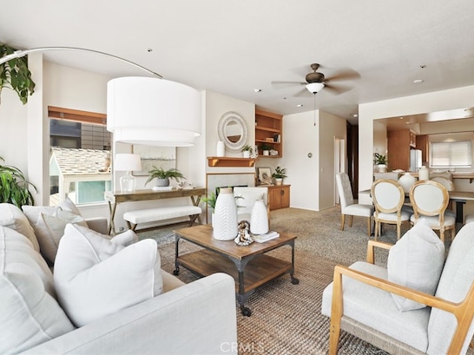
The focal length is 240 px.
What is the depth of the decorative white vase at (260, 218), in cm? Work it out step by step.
Endpoints: (258, 199), (260, 234)
True size ≈ 34.6 cm
Size in the image = √((260 − 258)² + (234 − 199)²) = 35 px
Depth = focal length × true size / size in the image = 240 × 34.6 / 35 = 237.3 cm
